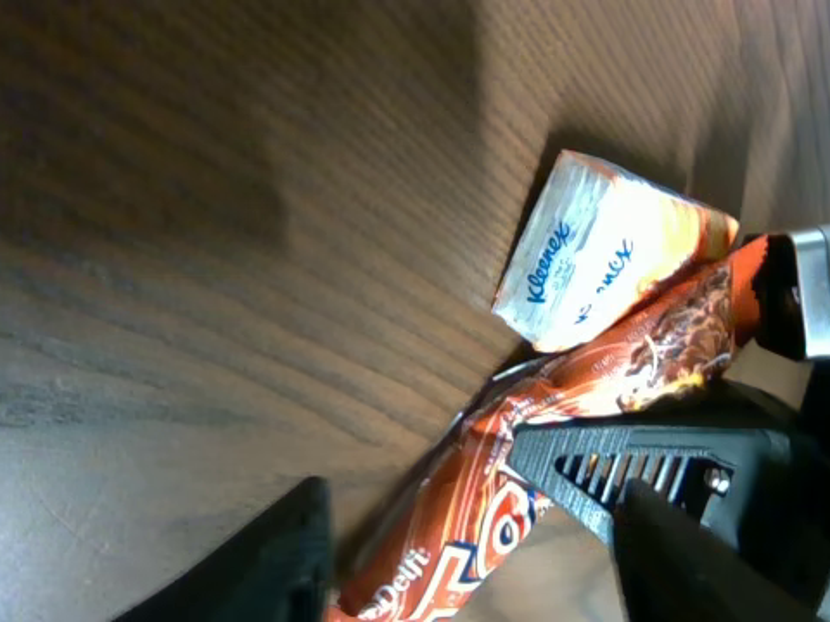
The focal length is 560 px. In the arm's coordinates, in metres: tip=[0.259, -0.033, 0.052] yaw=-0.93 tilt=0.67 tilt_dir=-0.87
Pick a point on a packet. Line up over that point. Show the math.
Packet: pixel (616, 234)
Going straight down, the gripper lands at: (305, 360)
Offset right in the image ≈ 0.079 m
Offset up in the image ≈ 0.026 m
Image right, in the arm's axes = (cos(yaw), sin(yaw)) = (cos(-0.93), sin(-0.93)) = (0.598, -0.802)
Image up, in the arm's axes = (-sin(yaw), cos(yaw)) = (0.802, 0.598)
Move = offset right × image right + offset up × image up = 0.079 × (0.598, -0.802) + 0.026 × (0.802, 0.598) = (0.068, -0.048) m
New position = tip + move = (0.259, -0.033) + (0.068, -0.048) = (0.327, -0.081) m
Length of the move = √(0.068² + (-0.048)²) = 0.083 m
Lined up before moving (within 0.02 m)? 0.083 ≥ 0.02, so no
